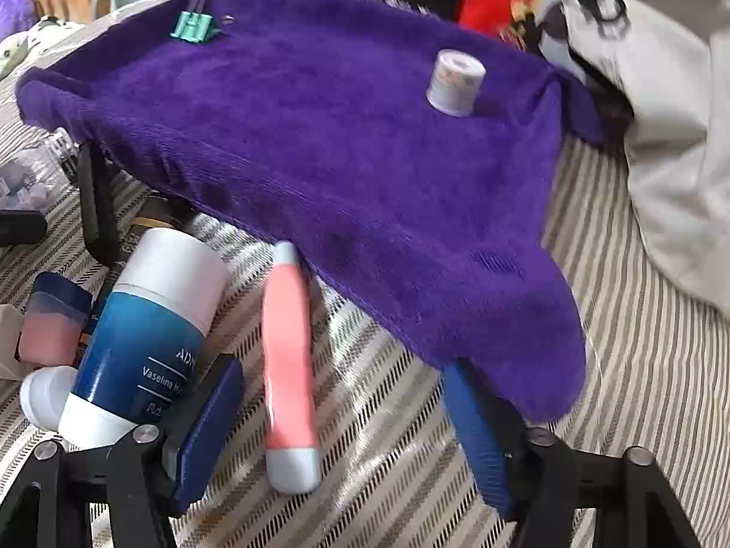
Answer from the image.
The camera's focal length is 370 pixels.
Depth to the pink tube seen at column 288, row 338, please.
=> Roughly 0.114 m from the viewpoint.
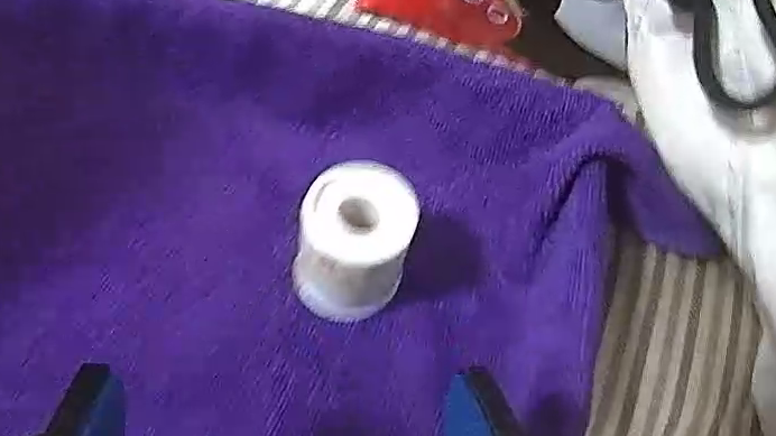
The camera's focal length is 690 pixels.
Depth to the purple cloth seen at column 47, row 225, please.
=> Roughly 0.203 m from the viewpoint.
